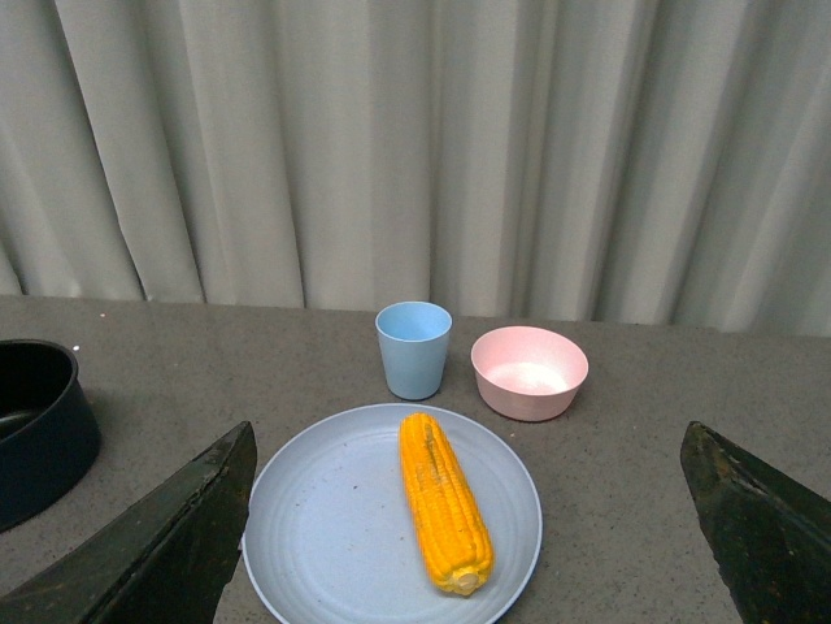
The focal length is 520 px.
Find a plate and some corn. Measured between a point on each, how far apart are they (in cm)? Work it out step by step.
Plate: at (330, 546), depth ≈ 39.4 cm
Corn: at (451, 532), depth ≈ 34.8 cm
Difference across the image ≈ 9.4 cm
Depth difference = 39.4 - 34.8 = 4.6 cm
Straight-line distance = √(difference across the image² + depth difference²) = √(9.4² + 4.6²) = 10.5 cm
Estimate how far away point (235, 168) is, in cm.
60.1
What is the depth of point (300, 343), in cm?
64.5
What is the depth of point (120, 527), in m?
0.070
